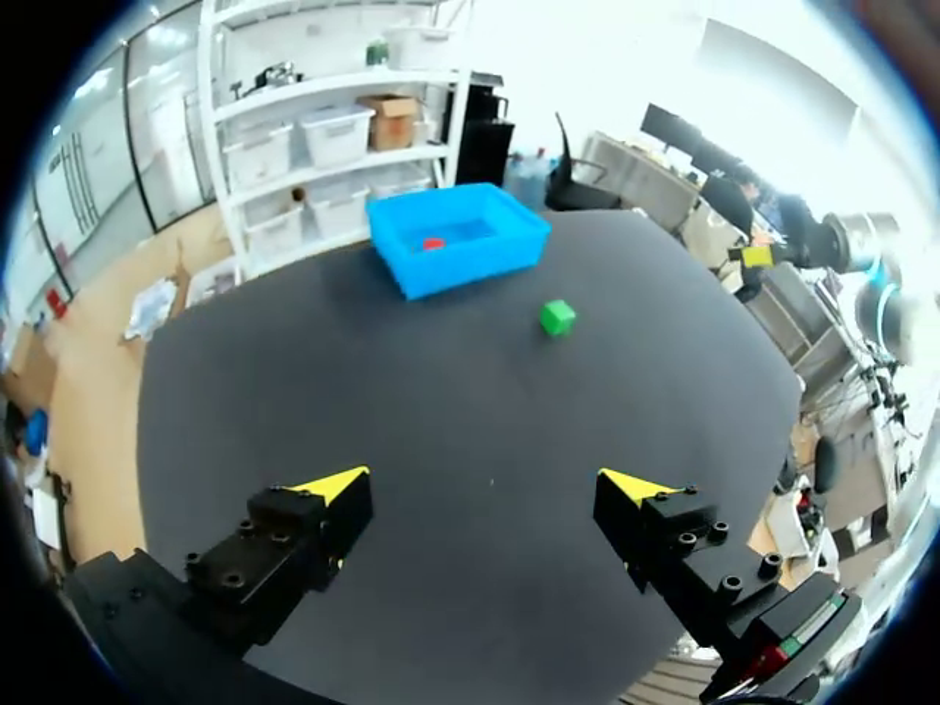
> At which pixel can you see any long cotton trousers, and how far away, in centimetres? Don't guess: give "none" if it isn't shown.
none
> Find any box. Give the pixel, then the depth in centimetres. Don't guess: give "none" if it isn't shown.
(457, 257), 37cm
